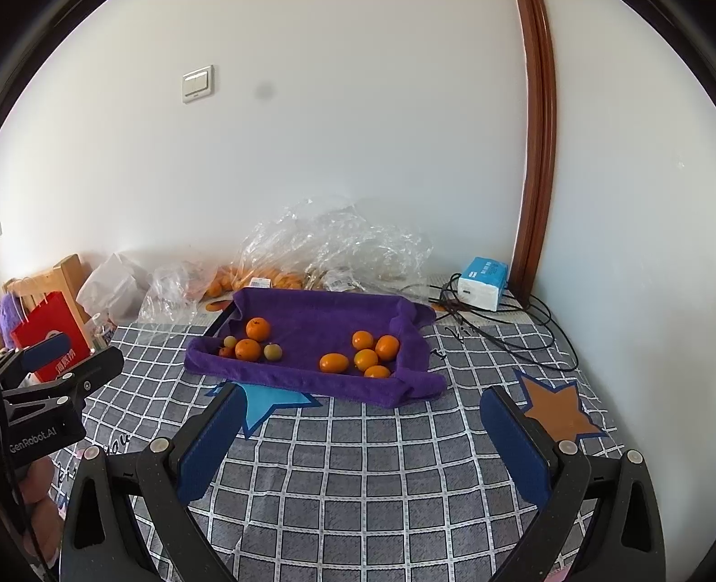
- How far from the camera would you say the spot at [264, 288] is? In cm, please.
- 54.6 cm.
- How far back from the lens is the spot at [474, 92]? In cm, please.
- 47.6 cm.
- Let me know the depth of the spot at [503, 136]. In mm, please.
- 521 mm.
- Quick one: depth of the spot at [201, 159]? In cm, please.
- 55.0 cm.
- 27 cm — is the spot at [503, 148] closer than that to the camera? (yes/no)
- No.
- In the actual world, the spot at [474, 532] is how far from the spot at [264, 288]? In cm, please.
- 53.6 cm.
